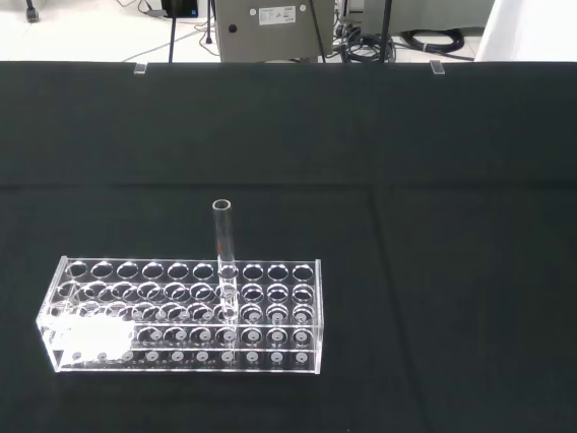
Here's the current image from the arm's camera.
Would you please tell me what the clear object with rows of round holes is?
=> A test tube rack
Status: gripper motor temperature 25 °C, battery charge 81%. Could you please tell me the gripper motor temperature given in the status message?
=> The gripper motor temperature is 25 °C.
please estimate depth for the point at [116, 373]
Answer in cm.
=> Seen from the camera, the point at [116, 373] lies at a depth of 59.1 cm.
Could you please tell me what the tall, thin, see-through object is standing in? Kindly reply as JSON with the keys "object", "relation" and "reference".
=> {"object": "test tube", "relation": "in", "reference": "rack"}
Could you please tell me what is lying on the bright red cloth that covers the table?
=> The cloth is black, not red; a clear rack is on it.
